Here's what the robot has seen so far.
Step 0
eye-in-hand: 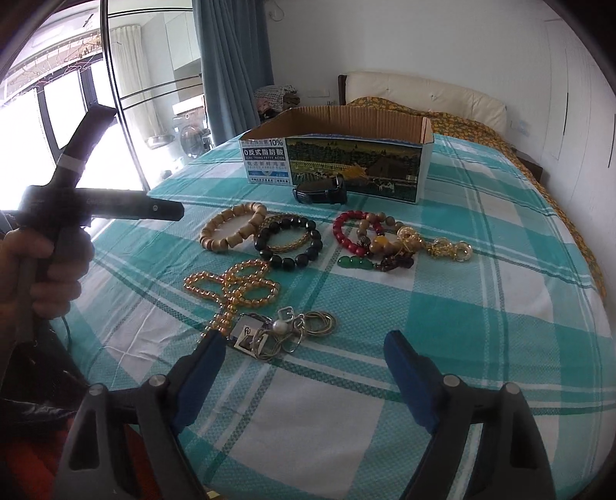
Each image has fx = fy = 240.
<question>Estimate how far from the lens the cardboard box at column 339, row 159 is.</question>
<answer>Approximately 11 inches</answer>
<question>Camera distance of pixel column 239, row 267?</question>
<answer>Approximately 9 inches</answer>
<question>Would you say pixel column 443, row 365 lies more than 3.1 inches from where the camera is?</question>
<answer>Yep</answer>
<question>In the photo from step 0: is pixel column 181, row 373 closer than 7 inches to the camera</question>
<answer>Yep</answer>
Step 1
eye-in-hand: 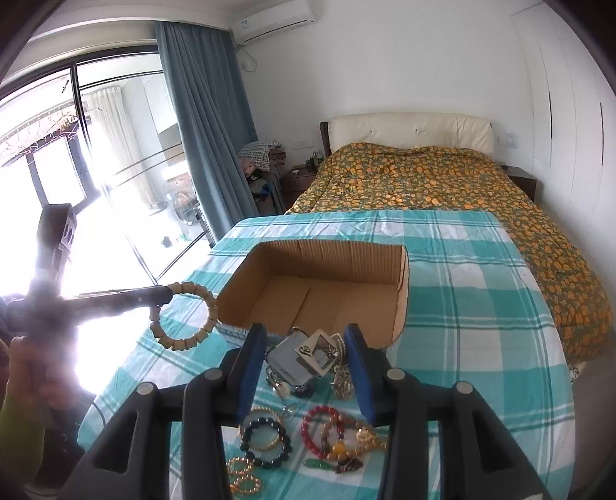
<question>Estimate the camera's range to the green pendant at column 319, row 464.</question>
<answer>Approximately 8 inches</answer>
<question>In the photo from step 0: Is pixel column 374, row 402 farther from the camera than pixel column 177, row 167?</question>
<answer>Nope</answer>
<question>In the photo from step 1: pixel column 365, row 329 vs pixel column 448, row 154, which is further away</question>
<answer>Pixel column 448, row 154</answer>
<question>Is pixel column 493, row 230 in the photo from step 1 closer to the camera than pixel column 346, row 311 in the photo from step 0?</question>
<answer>Nope</answer>
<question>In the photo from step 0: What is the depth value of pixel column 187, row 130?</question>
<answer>Approximately 81 inches</answer>
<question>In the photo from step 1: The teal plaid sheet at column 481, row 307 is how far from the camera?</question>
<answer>Approximately 13 inches</answer>
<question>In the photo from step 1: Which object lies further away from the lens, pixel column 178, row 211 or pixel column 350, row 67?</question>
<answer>Pixel column 178, row 211</answer>
